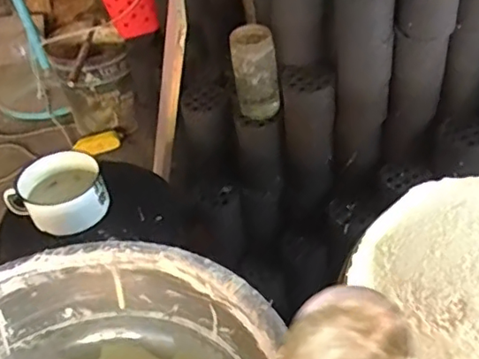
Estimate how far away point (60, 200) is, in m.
1.022
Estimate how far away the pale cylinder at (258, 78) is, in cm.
111.2
